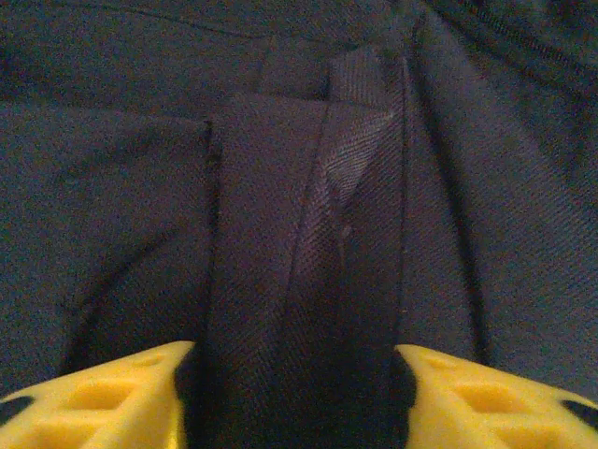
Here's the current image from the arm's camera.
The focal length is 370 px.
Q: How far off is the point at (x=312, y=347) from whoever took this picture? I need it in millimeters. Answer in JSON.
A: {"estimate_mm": 85}
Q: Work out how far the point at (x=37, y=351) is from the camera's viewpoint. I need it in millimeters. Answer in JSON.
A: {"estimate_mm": 89}
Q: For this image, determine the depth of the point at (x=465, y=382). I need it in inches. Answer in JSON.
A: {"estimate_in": 2.8}
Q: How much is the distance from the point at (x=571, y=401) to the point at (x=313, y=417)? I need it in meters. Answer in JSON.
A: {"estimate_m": 0.050}
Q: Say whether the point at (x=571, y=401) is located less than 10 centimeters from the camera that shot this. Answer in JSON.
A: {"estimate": true}
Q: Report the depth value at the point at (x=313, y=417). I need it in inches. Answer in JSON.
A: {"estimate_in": 3.3}
